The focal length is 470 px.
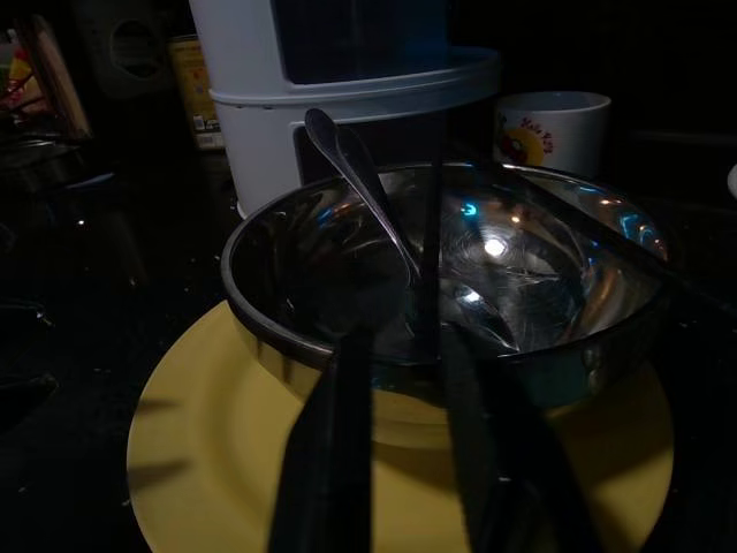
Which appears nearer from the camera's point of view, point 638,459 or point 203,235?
point 638,459

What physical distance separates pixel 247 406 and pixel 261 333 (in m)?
0.072

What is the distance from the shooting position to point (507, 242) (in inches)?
8.53

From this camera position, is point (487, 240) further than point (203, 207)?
No

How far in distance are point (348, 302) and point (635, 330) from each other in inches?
4.56

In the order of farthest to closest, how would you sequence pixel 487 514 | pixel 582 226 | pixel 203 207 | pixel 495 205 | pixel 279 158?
pixel 203 207
pixel 279 158
pixel 495 205
pixel 582 226
pixel 487 514

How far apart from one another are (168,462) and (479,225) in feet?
0.562

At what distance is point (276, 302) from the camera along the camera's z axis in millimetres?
192

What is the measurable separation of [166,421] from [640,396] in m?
0.191

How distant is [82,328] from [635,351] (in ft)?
0.950

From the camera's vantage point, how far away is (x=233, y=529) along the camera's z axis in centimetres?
14.3

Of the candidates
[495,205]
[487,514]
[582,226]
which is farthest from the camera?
[495,205]

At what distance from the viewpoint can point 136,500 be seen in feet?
0.492

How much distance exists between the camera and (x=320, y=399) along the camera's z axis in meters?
0.081

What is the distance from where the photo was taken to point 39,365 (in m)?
0.242

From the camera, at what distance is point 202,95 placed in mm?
609

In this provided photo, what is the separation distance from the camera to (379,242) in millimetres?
237

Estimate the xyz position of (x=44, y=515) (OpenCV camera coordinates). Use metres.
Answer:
(-0.120, 0.094, 0.163)

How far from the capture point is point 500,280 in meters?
0.208

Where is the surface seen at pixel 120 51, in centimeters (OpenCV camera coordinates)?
(-30.7, -25.6, 55.1)

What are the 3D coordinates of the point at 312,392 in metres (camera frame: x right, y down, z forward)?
(-0.011, 0.025, 0.085)

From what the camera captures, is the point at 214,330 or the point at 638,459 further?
the point at 214,330

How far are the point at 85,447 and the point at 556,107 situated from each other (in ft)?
1.286
